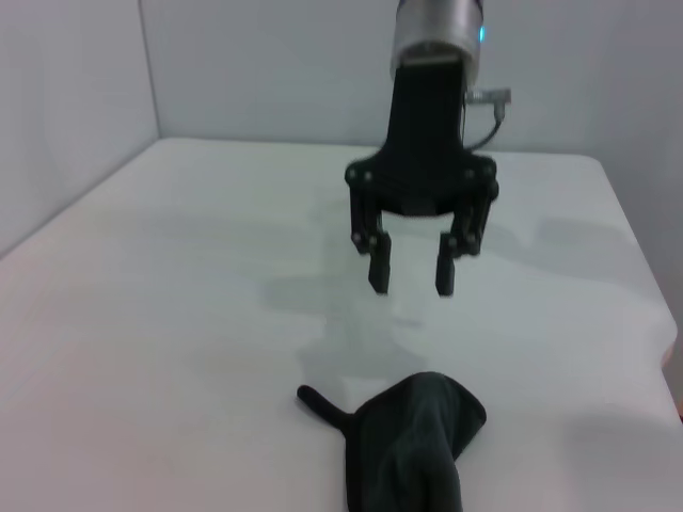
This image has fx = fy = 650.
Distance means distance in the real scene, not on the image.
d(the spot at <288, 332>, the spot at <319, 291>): 2.6 in
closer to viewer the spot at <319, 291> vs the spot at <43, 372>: the spot at <43, 372>
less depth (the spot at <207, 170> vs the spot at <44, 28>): the spot at <44, 28>
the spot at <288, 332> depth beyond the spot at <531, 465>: 4.8 in
